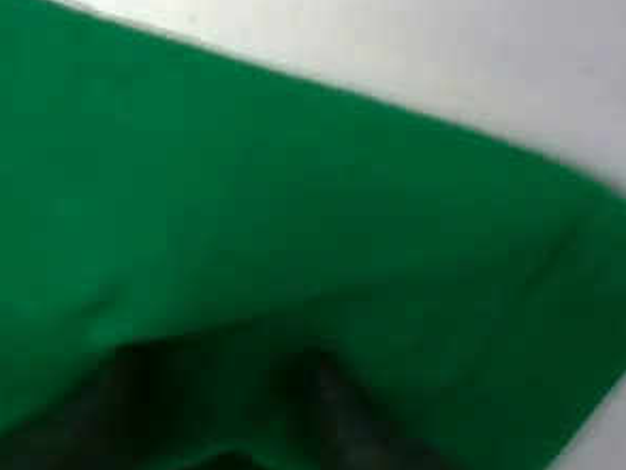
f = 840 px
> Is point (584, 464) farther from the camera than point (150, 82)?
yes
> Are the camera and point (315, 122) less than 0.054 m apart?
no
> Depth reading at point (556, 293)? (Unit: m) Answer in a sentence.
The camera is 0.135 m from point (556, 293).
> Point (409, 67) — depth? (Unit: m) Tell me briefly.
0.128 m, roughly.
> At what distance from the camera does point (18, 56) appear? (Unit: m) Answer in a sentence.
I'd say 0.122 m.
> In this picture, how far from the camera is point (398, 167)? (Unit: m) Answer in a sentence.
It's roughly 0.126 m from the lens.
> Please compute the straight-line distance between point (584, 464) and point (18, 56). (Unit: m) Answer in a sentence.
That's roughly 0.121 m.
